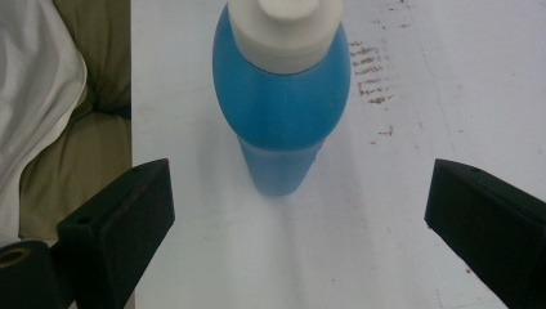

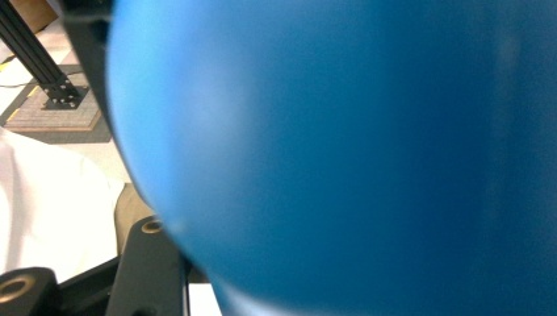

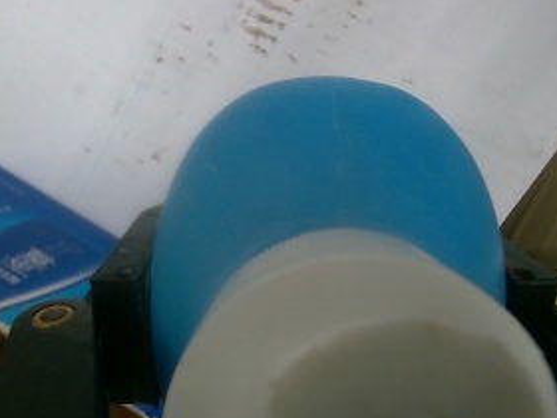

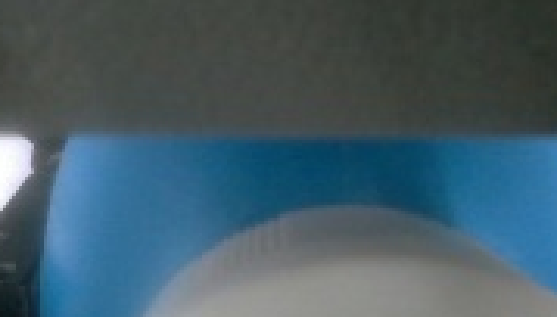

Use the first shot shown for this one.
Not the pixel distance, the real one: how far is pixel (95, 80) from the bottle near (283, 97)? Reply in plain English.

It comes to 0.428 m.

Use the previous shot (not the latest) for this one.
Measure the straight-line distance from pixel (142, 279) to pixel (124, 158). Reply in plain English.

Close to 0.282 m.

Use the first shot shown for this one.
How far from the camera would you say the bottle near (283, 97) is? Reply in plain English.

0.091 m.

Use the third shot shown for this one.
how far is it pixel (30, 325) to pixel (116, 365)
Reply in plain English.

I get 0.019 m.

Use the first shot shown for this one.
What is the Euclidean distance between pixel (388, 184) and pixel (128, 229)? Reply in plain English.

Looks like 0.236 m.

